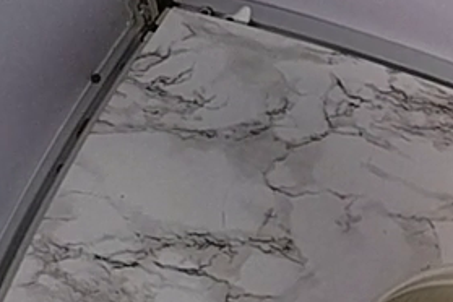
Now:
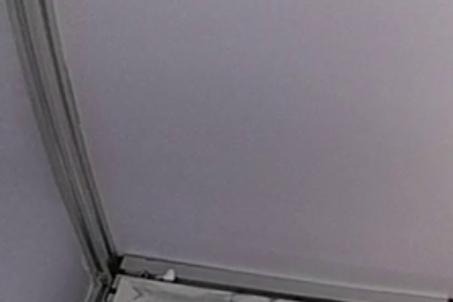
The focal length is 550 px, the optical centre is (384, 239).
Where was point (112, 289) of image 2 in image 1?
[154, 26]
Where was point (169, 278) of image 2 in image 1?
[242, 19]
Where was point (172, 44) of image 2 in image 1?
out of view
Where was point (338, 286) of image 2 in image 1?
out of view
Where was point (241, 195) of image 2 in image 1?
out of view
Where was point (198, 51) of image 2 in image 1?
out of view
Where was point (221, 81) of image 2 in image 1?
out of view
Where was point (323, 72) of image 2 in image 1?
out of view
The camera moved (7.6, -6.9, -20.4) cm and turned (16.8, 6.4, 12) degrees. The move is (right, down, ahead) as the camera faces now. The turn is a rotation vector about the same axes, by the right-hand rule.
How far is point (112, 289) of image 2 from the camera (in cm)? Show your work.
Match in image 1: (154, 26)
Lens distortion: too large to triangulate
Depth by eye ≈ 60.6 cm
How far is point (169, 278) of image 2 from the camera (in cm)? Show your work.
Match in image 1: (242, 19)
Lens distortion: too large to triangulate
Depth by eye ≈ 61.9 cm
